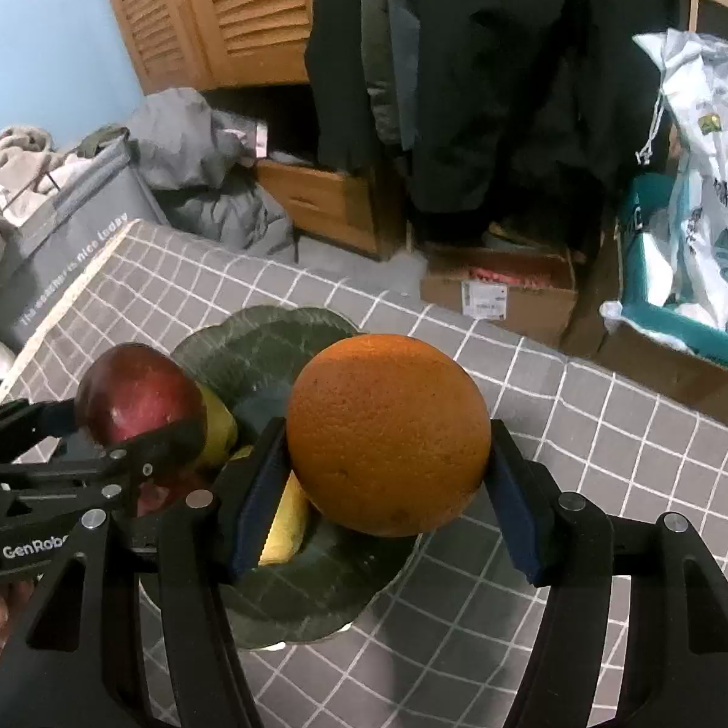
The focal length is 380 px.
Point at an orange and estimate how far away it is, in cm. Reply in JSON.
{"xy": [388, 423], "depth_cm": 8.9}
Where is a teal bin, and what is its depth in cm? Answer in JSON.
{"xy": [651, 190], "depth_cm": 40.7}
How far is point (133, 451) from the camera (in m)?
0.114
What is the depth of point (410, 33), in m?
0.333
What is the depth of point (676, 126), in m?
0.249
